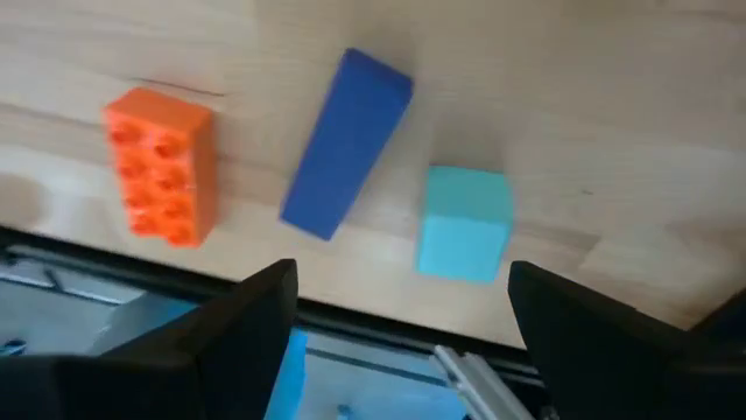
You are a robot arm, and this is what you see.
Suppose a toss meant for the orange block at pixel x=159, y=126 hit the purple-blue block at pixel x=368, y=97 instead. Did it go wide to the right or left of the target, as seen by the camera?

right

If the camera image were flipped horizontally, on which side of the teal block at pixel x=467, y=217 would the orange block at pixel x=159, y=126 appear, right or left?

right

